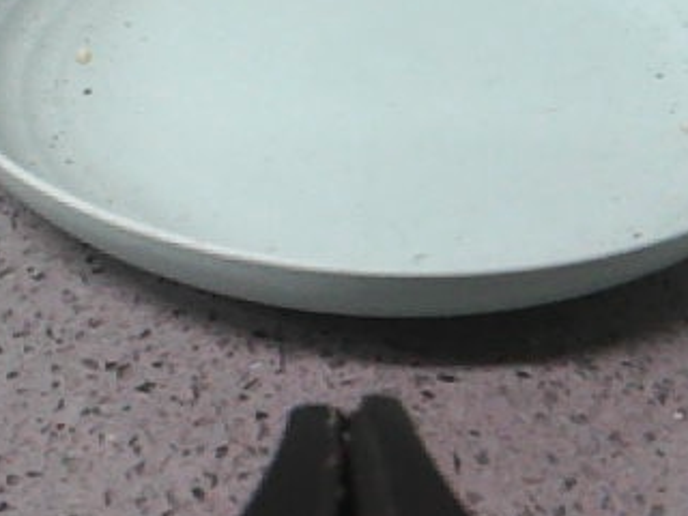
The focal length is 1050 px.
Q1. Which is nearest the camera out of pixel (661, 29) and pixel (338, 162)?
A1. pixel (338, 162)

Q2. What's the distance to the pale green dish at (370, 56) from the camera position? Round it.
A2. 26 cm

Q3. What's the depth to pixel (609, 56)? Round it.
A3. 26 cm

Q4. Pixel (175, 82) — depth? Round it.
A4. 25 cm

